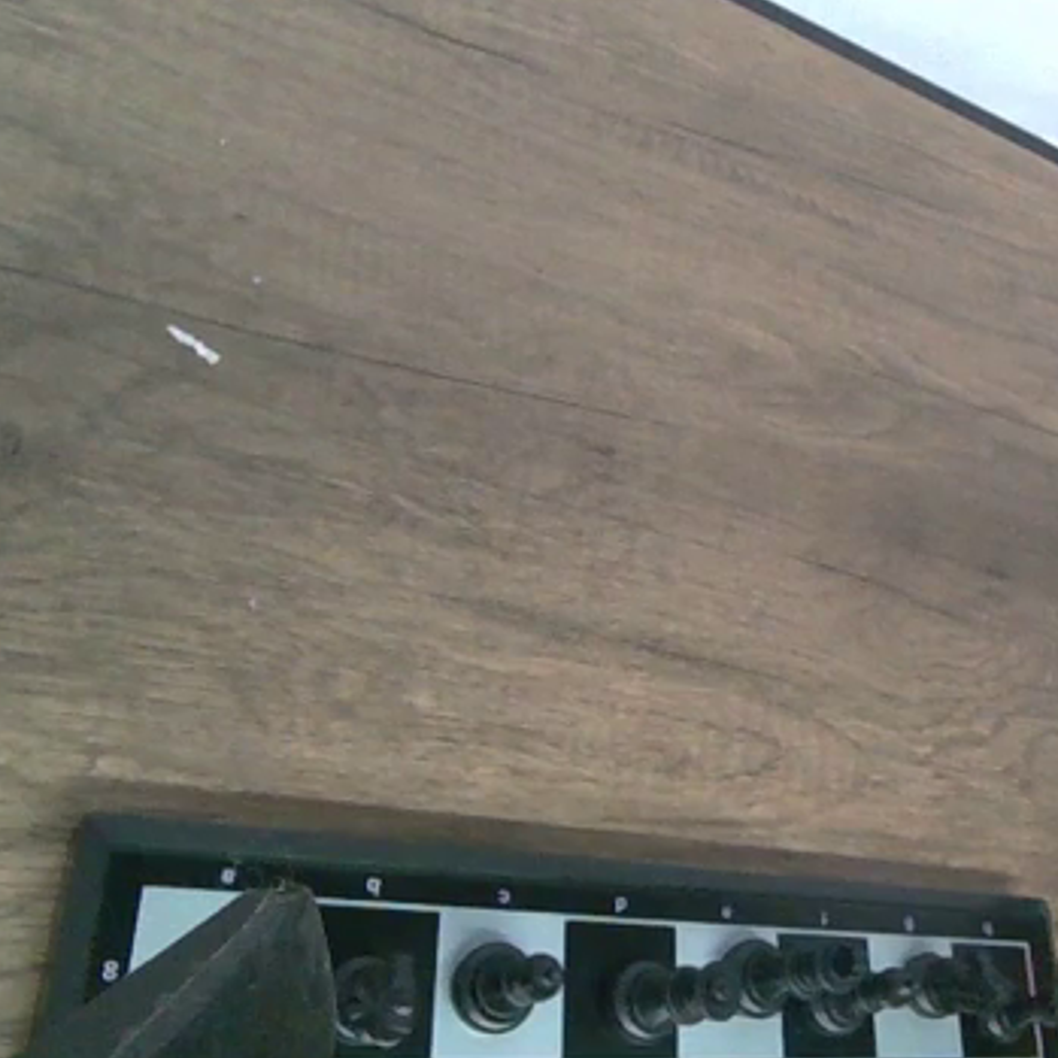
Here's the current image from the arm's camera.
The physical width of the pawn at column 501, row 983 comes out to 19 mm.
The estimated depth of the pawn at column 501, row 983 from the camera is 256 mm.
